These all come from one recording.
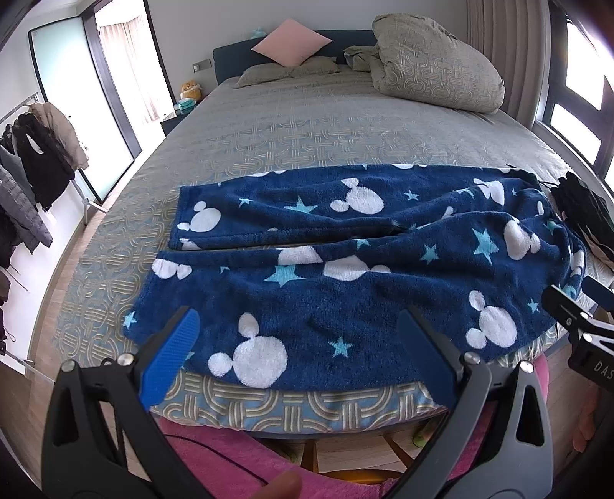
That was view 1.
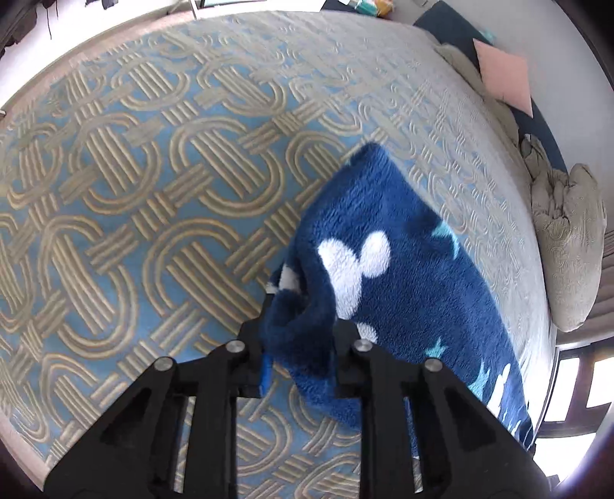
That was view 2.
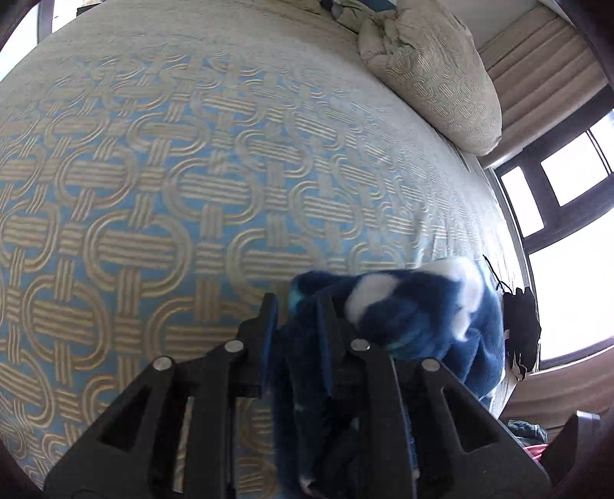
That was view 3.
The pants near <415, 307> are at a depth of 4.8 inches.
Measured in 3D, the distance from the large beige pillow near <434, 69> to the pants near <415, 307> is 30.6 inches.
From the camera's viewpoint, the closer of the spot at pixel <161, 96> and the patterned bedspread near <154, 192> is the patterned bedspread near <154, 192>.
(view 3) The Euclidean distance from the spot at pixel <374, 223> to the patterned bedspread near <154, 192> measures 9.9 inches.
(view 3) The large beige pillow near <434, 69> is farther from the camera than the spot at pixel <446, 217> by 2.9 inches.
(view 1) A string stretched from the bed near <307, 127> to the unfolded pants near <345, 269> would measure 19.5 inches.
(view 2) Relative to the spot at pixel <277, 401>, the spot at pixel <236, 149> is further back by 1.3 inches.
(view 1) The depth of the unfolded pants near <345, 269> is 11.3 inches.
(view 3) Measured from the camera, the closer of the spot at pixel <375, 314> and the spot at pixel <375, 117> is the spot at pixel <375, 314>.
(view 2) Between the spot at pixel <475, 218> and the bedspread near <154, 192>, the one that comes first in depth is the bedspread near <154, 192>.
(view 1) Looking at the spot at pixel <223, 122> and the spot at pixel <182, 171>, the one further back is the spot at pixel <223, 122>.
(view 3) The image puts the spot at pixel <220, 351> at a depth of 2.8 inches.
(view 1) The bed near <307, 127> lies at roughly 24.4 inches from the camera.
